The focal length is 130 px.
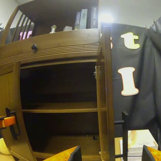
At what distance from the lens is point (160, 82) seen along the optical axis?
94.8cm

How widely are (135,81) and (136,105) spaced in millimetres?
271

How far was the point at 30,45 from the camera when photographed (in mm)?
540

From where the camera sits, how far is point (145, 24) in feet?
4.459

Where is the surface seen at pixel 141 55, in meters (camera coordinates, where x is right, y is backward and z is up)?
(0.648, -1.200, 0.328)

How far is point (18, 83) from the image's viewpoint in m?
0.432

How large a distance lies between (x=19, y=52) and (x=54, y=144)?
0.638 meters

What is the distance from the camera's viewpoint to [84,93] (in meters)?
0.874

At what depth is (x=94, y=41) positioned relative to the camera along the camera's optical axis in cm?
49.3

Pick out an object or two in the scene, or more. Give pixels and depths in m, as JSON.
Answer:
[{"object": "brown wooden shoe cabinet", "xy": [50, 48], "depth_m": 0.519}]

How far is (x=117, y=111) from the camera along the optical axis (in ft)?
3.687

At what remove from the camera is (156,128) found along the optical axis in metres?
0.940

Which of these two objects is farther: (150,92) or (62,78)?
(150,92)

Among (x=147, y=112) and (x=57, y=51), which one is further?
(x=147, y=112)

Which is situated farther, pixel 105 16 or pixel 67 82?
pixel 105 16

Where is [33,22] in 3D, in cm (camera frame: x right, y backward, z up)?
(-46.3, -94.4, 60.4)

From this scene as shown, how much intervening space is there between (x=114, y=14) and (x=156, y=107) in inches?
57.85

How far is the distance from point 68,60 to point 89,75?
1.327 feet
